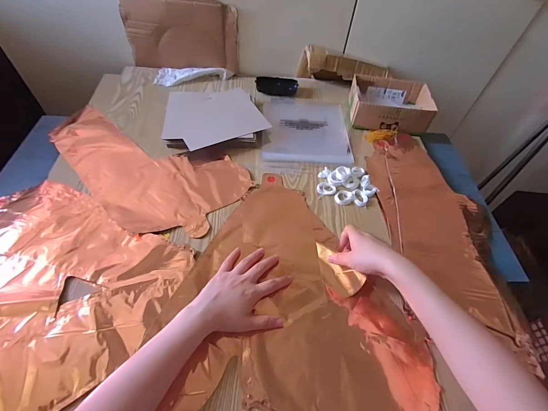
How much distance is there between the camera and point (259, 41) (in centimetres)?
77.8

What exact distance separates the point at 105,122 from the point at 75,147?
102 mm

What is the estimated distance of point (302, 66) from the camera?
83.3cm

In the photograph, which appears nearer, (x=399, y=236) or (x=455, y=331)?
(x=455, y=331)

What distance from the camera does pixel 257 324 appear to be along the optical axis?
16.17 inches

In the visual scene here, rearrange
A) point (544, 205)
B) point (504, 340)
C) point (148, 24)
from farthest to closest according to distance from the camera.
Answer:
point (544, 205) > point (148, 24) > point (504, 340)

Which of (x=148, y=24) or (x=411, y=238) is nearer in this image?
(x=411, y=238)

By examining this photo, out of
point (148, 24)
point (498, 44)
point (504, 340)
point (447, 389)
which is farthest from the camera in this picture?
point (498, 44)

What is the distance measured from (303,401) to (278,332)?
0.291 ft

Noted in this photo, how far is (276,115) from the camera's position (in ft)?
2.364

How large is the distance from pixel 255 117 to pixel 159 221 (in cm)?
32.0

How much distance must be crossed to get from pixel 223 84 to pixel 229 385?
706mm

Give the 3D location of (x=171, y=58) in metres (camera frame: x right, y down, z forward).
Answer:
(-0.282, -0.404, 0.799)

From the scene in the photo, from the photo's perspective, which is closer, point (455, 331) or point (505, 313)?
point (455, 331)

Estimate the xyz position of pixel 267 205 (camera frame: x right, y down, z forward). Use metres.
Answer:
(-0.013, 0.000, 0.552)

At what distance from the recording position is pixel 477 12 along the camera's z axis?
76.8cm

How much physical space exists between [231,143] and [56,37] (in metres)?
0.826

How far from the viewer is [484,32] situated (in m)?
0.799

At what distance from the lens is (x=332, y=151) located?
2.163 ft

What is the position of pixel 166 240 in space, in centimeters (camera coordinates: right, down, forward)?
(-18.5, 6.0, 49.6)

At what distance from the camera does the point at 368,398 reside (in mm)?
396

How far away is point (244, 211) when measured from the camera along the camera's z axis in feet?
1.787

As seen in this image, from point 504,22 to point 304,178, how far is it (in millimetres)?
715
